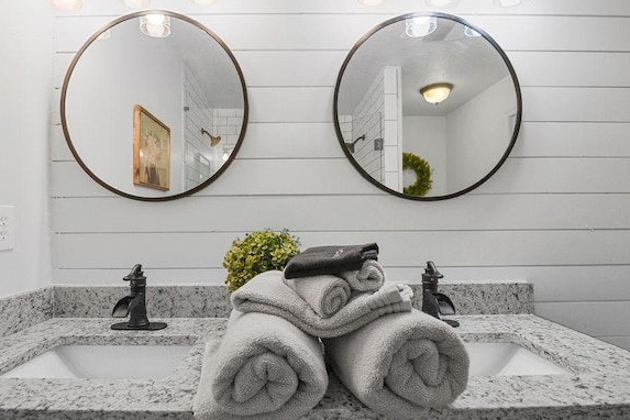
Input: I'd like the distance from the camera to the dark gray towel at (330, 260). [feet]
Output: about 3.0 ft
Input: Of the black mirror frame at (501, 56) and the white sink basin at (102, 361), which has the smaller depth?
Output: the white sink basin
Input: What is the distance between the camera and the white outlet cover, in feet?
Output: about 4.1 ft
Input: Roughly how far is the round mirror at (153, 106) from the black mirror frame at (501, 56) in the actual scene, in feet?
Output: about 3.5 ft
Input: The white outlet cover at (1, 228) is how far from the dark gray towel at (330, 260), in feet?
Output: about 2.9 ft
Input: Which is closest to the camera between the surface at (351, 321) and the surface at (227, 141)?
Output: the surface at (351, 321)
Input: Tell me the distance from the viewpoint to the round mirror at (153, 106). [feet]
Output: about 4.7 ft
